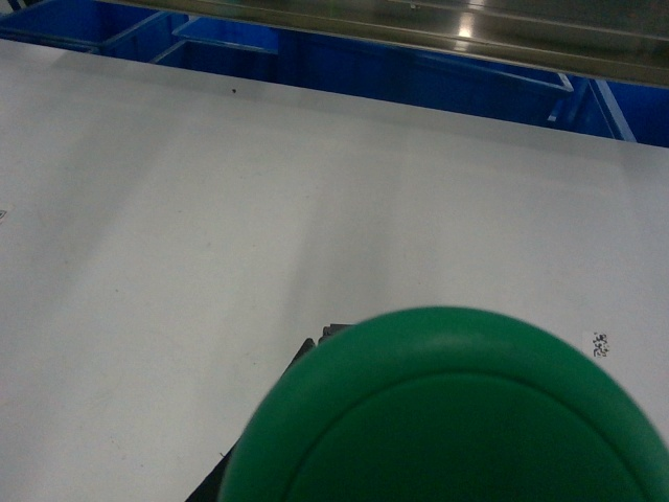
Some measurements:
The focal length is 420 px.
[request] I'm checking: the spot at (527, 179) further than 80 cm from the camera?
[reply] no
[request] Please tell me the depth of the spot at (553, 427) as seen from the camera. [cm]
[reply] 6.0
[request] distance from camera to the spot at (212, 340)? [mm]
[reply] 268
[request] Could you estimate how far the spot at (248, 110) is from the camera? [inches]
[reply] 16.1
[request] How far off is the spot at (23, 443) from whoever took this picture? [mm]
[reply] 227
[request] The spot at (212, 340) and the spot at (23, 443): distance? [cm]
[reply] 11.1
